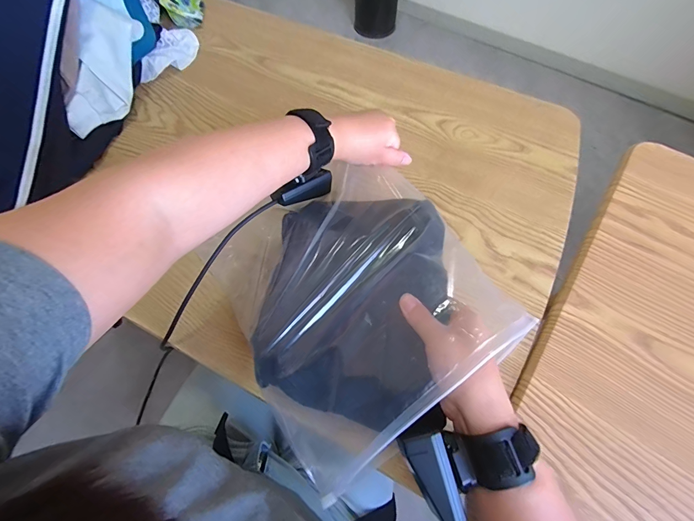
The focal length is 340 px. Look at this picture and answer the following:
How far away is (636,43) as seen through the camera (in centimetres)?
180.6

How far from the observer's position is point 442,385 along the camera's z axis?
9.54 inches

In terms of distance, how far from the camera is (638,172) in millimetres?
484

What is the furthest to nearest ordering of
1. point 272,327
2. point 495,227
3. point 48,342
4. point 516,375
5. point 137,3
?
point 137,3, point 495,227, point 516,375, point 272,327, point 48,342

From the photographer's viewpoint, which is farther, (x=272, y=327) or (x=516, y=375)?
(x=516, y=375)

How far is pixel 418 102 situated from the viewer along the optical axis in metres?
0.553

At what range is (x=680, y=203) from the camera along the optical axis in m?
0.456

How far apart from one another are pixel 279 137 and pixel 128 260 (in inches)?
6.29

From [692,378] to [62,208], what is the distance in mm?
580

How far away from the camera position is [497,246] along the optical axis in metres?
0.441

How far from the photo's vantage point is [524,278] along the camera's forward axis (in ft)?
1.379

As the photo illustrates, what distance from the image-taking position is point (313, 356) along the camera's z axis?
0.991 ft

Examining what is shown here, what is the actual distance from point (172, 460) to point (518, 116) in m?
0.610

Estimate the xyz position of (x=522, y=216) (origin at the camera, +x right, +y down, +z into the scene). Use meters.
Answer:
(0.238, -0.060, 0.461)

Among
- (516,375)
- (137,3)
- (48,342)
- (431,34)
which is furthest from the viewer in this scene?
(431,34)

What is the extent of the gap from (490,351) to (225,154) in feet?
0.797

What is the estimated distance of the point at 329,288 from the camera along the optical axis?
0.318 meters

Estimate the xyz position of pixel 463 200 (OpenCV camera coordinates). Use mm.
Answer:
(160, -83, 469)

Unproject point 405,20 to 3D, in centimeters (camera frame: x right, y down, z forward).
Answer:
(32.4, -133.4, 189.1)

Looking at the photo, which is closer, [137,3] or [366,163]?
[366,163]

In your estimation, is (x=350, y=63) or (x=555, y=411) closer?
(x=555, y=411)

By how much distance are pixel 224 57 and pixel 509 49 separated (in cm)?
180.3

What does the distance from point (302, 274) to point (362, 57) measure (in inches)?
18.19
